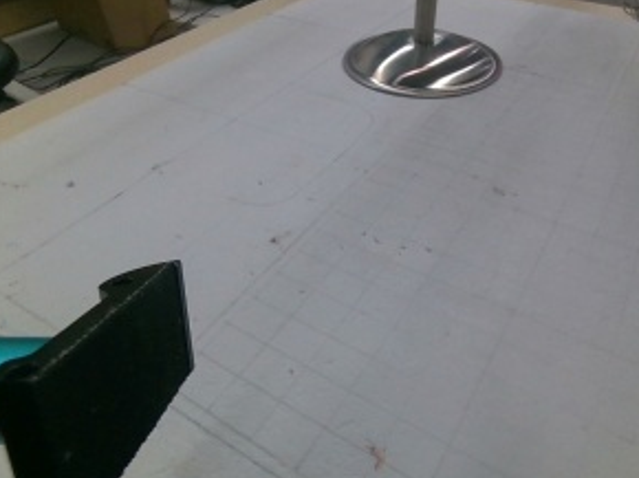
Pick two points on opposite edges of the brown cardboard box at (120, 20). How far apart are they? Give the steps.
True size ≈ 45.5 cm
Edge pixels: (58, 20), (166, 20)
Size in the image = 166 − 58 = 108 px
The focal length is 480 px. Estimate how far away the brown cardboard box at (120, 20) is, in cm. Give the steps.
Distance = focal length × true size ÷ size in the image = 480 × 45.5 ÷ 108 = 202.2 cm
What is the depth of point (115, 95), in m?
0.410
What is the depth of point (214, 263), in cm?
26.6
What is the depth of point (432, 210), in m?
0.301
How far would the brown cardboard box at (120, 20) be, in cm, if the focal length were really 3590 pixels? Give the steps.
Distance = focal length × true size ÷ size in the image = 3590 × 45.5 ÷ 108 = 1512.5 cm
